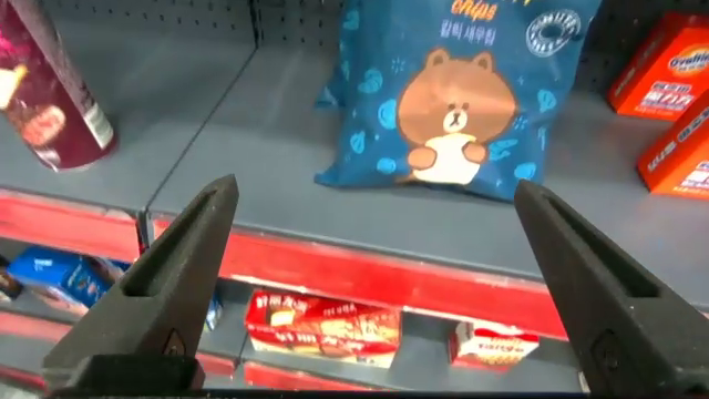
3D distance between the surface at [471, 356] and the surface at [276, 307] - 0.325 meters
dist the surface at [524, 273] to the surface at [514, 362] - 0.397 meters
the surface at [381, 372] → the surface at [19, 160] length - 0.563 meters
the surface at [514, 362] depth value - 0.588 meters
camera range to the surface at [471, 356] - 0.585 meters
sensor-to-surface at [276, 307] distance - 0.562 meters
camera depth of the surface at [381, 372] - 0.614 meters
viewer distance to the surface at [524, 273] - 0.281 meters
